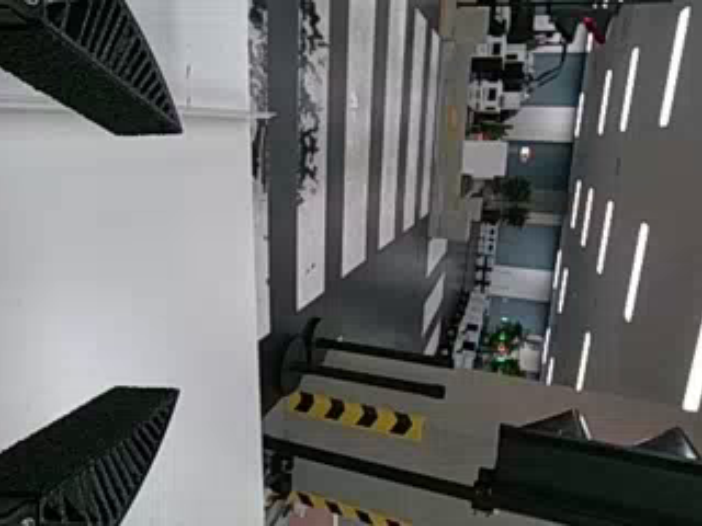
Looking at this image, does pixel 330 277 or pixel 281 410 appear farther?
pixel 330 277

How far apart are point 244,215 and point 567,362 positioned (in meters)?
10.715

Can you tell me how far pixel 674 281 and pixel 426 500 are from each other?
3.518m

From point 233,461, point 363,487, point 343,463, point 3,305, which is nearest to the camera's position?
point 3,305

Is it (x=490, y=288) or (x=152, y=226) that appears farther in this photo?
(x=490, y=288)

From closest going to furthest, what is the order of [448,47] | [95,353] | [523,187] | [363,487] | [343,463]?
1. [95,353]
2. [343,463]
3. [363,487]
4. [448,47]
5. [523,187]

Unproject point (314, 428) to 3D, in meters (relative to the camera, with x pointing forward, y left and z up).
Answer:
(2.792, 0.212, -0.973)

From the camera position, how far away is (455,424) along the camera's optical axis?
8.577 ft

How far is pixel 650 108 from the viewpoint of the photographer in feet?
20.393

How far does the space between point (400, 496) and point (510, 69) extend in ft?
27.785

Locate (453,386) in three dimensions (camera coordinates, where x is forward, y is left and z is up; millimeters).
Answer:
(3005, -644, -784)

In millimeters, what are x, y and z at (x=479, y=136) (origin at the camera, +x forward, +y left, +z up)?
(8860, -2397, 2361)

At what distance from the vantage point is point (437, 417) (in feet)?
8.760

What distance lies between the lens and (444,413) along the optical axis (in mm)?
2718

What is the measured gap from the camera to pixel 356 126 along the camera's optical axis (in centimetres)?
338.9

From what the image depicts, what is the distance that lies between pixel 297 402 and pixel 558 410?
1.519 m

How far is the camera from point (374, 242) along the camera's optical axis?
13.598 feet

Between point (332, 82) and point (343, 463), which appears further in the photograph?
point (332, 82)

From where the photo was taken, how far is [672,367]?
435.9 cm

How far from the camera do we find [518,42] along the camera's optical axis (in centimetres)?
900.8

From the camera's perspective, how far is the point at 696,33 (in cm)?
483.2

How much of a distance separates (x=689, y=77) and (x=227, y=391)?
19.474ft

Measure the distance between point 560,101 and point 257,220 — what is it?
1402.8cm
